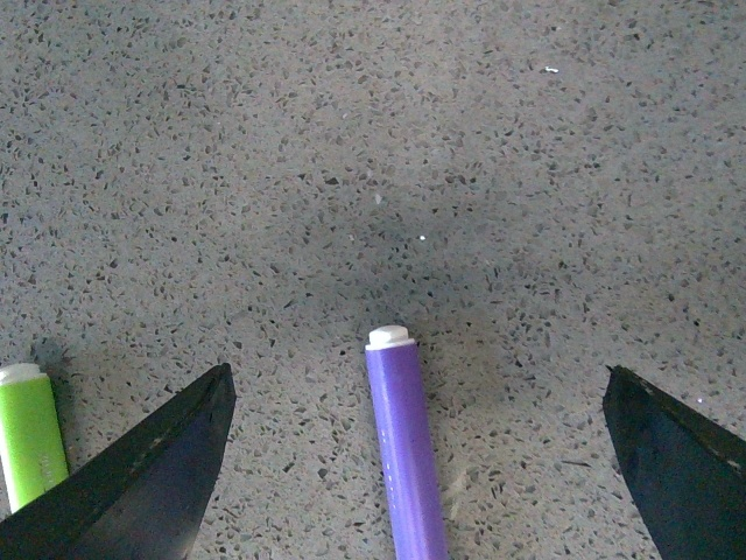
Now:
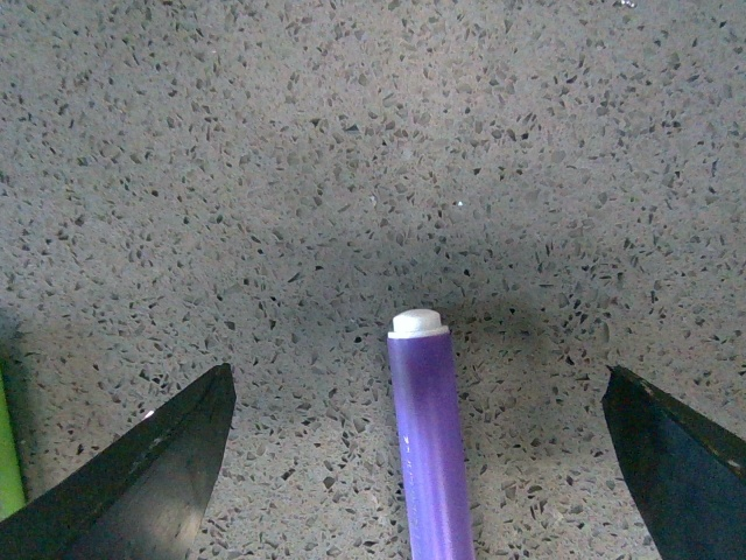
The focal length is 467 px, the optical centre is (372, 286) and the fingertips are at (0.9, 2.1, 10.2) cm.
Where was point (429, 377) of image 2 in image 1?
[399, 381]
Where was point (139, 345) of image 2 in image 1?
[163, 364]
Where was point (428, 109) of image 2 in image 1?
[393, 161]
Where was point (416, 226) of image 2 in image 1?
[387, 258]
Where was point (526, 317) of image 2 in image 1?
[480, 329]
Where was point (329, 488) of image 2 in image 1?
[323, 478]
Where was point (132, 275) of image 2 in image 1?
[157, 307]
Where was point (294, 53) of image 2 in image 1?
[283, 121]
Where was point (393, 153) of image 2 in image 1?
[366, 199]
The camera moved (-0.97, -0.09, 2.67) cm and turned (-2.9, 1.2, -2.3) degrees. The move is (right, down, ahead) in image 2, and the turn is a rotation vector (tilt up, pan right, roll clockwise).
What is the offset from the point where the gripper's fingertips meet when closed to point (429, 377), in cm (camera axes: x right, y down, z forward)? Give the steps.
In image 1: (399, 381)
Lens distortion: small
With the camera's turn undone = (399, 381) rotated by (2.9, -1.2, 2.3) degrees = (386, 357)
Shift in x = 386 - 429 = -43 px
Pixels from centre = 386 - 372 = 14 px
Depth = (focal length * move right - pixels from centre * move ahead) / shift = (467 * (-0.97) - 14 * 2.67) / (-43) = (-452.99 - 37.38) / (-43) = -490.37 / (-43) = 11.4 cm
Right of the camera = (x - centre x) * depth / focal length = (429 - 372) * 11.4 / 467 = 1.4 cm
Down from the camera = (y - centre y) * depth / focal length = (377 - 286) * 11.4 / 467 = 2.2 cm
From the fingertips = (right, down, depth) - fingertips = (1.4, 2.2, 11.4) - (0.9, 2.1, 10.2) = (0.5, 0.1, 1.2) cm
Is that point where the fingertips would close? maybe
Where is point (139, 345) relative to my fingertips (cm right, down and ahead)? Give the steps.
In image 1: (163, 364)
Lens distortion: small
With the camera's turn undone = (163, 364) rotated by (2.9, -1.2, 2.3) degrees = (150, 332)
Shift in y = 332 - 345 = -13 px
Pixels from centre = 332 - 286 = 46 px
Depth = (focal length * move down - pixels from centre * move ahead) / shift = (467 * (-0.09) - 46 * 2.67) / (-13) = (-42.03 - 122.82) / (-13) = -164.85 / (-13) = 12.7 cm
Right of the camera = (x - centre x) * depth / focal length = (139 - 372) * 12.7 / 467 = -6.3 cm
Down from the camera = (y - centre y) * depth / focal length = (345 - 286) * 12.7 / 467 = 1.6 cm
From the fingertips = (right, down, depth) - fingertips = (-6.3, 1.6, 12.7) - (0.9, 2.1, 10.2) = (-7.2, -0.5, 2.5) cm
Is that point where the fingertips would close? no
